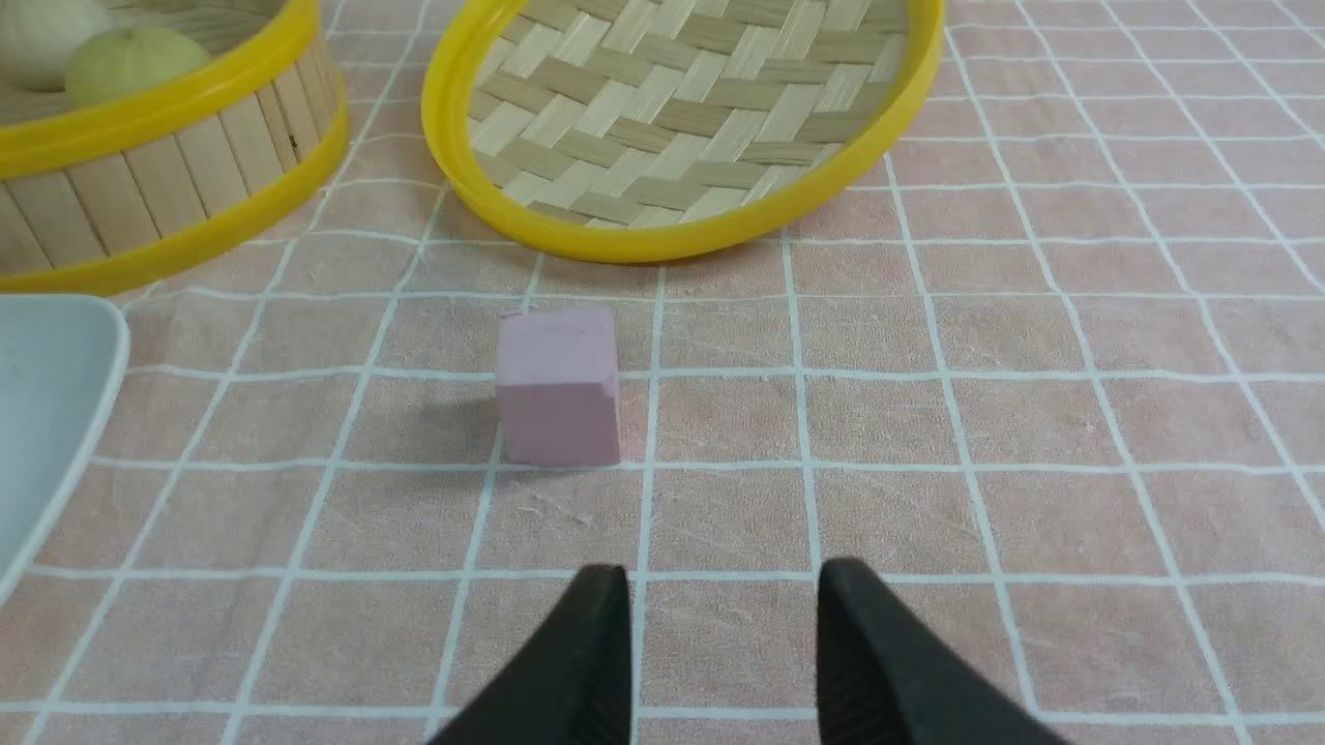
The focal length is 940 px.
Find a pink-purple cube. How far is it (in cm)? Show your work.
Location: (560, 388)
Opposite edges: (555, 309), (559, 466)
Span in pixels = √((559 − 555)² + (466 − 309)²) = 157 px
True span ≈ 4.8 cm
Depth = focal length × true span / span in pixels = 940 × 4.8 / 157 = 28.7 cm
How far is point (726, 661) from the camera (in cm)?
24.1
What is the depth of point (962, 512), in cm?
27.4
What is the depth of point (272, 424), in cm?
30.8
